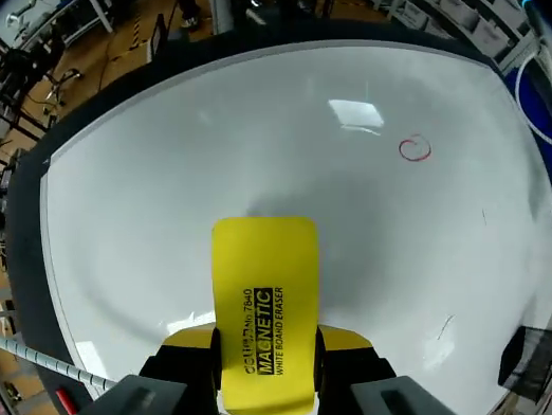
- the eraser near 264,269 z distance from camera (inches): 3.6
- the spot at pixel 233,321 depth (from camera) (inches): 3.3
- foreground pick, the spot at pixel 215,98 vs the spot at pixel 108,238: spot at pixel 108,238
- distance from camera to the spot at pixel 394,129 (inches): 6.9
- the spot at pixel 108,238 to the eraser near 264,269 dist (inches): 5.6
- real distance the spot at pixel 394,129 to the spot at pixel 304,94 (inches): 3.4
